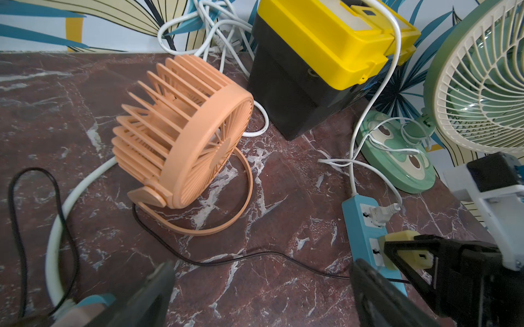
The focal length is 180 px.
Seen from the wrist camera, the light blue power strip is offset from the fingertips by 14.9 centimetres right.
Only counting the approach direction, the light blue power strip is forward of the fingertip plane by 13.1 centimetres.
